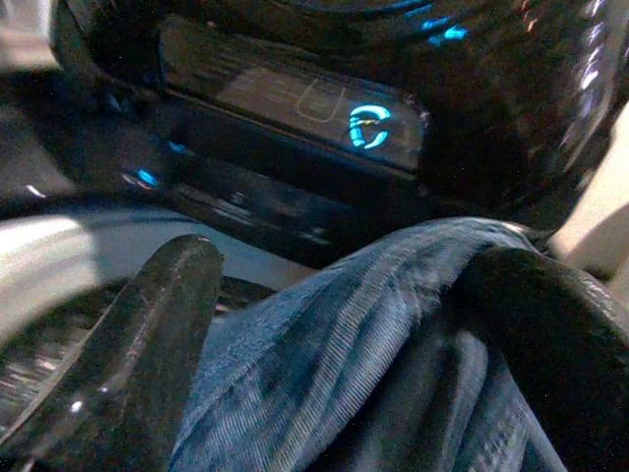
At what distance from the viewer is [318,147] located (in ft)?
1.210

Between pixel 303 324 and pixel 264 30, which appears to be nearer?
pixel 303 324

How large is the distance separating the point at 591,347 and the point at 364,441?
0.050 metres

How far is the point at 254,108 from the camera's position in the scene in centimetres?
36.8

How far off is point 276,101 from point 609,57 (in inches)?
9.79

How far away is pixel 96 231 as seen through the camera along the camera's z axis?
1.459 feet

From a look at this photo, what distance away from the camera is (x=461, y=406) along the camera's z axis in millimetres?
91

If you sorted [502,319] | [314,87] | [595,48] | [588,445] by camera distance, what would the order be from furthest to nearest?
[314,87] > [595,48] > [502,319] > [588,445]

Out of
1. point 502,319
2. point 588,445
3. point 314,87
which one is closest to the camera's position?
point 588,445

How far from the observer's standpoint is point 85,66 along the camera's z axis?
0.373 m

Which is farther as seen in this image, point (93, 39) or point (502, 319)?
point (93, 39)

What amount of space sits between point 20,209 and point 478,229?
423mm

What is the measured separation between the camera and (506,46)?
0.261 m

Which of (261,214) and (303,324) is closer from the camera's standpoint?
(303,324)

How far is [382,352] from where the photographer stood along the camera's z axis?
9.0 cm

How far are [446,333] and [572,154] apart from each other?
0.269m

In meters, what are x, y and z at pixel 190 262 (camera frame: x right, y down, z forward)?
(-0.025, 0.006, 0.082)

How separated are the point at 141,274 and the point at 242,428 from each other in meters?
0.045

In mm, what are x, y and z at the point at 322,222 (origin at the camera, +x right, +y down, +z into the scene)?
(10, -9, 412)

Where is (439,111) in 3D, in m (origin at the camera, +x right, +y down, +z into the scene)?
(0.096, -0.090, 0.301)

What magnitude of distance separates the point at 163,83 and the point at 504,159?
1.005 feet

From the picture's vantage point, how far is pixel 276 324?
0.331 ft

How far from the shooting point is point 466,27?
0.860 feet
